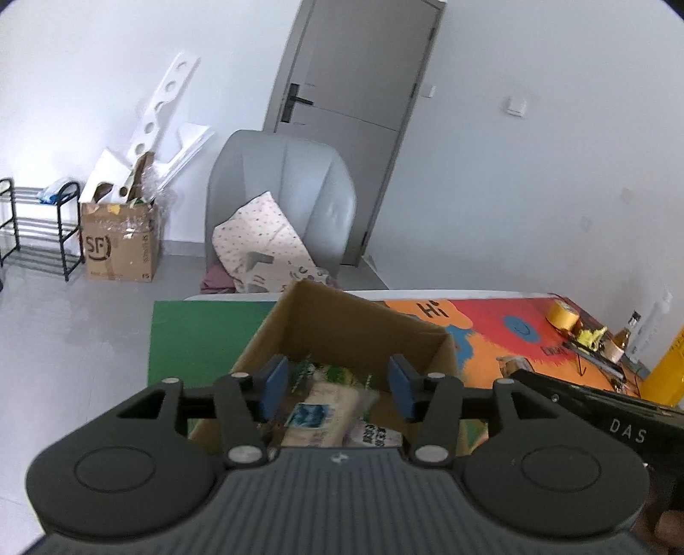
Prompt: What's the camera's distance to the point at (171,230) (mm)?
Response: Looks like 1678mm.

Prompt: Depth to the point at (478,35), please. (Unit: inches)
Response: That's 48.4in.

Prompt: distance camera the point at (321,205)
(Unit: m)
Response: 1.013m.

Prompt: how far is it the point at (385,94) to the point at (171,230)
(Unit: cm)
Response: 154.5cm

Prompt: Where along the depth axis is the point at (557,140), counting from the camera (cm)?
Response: I'd say 95.3cm.

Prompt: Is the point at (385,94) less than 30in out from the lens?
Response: No

